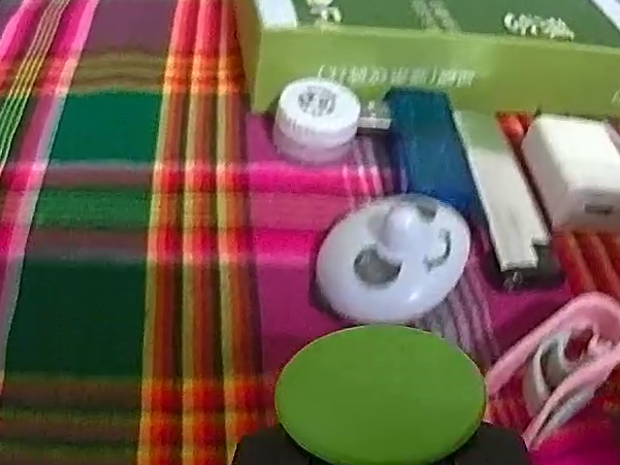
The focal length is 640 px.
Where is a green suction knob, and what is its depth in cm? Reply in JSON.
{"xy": [370, 397], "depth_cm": 9.5}
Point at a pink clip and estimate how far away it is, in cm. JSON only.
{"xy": [559, 384], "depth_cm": 15.3}
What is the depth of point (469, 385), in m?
0.10
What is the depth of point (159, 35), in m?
0.24
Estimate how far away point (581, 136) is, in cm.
21.7
